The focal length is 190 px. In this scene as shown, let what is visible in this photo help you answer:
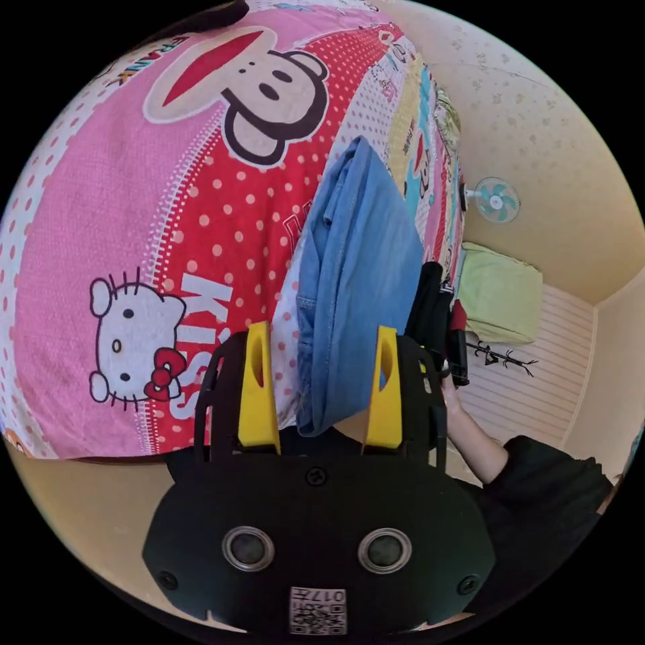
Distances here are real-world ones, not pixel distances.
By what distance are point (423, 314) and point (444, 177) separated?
0.685 m

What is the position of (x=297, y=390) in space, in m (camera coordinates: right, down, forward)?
(-0.030, 0.068, 0.203)

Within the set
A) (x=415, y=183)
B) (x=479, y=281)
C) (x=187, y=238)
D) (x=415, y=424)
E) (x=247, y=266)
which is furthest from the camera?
(x=479, y=281)

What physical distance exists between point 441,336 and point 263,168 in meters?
0.674

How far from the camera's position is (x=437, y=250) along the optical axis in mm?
612

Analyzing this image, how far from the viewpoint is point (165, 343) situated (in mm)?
99

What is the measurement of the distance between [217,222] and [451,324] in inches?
32.88

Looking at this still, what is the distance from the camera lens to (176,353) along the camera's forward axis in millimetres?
107

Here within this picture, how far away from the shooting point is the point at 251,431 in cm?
6.4

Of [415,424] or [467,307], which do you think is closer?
[415,424]

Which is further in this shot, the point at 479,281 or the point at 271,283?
the point at 479,281

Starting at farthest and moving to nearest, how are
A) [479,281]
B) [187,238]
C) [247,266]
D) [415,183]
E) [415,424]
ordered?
[479,281], [415,183], [247,266], [187,238], [415,424]

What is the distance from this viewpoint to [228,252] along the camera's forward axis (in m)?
0.120

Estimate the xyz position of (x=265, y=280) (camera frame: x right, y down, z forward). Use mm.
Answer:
(-50, -41, 150)

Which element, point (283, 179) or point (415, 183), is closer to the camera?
point (283, 179)

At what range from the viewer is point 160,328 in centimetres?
9.5

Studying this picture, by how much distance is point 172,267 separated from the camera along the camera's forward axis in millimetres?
93

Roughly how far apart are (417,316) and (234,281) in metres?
0.460

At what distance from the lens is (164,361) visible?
0.331 feet

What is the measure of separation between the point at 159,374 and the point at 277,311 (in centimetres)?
11.2

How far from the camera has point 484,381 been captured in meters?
1.882

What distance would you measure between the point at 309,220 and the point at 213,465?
0.612 ft

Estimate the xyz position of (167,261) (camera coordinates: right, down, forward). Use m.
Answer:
(-0.099, -0.043, 0.090)
